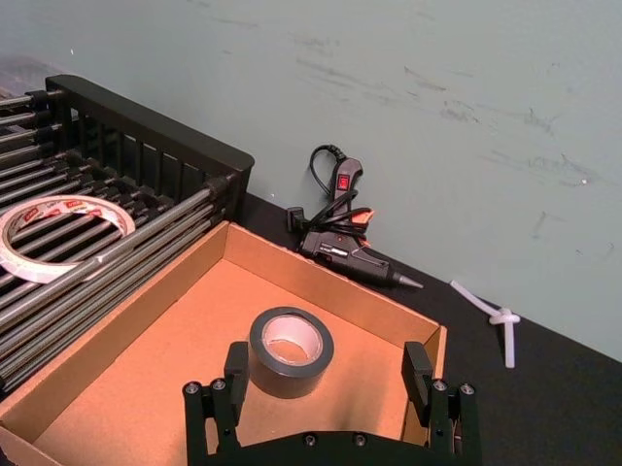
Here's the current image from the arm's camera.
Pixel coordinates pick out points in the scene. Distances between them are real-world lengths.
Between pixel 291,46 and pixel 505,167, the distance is twenty-two centimetres.
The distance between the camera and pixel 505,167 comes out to thirty-three centimetres.
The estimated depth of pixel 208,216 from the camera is thirty-one centimetres.
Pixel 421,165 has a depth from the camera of thirty-six centimetres.
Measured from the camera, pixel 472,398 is fifteen centimetres away.
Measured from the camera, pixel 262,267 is thirty-four centimetres away.
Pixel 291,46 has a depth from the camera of thirty-five centimetres.
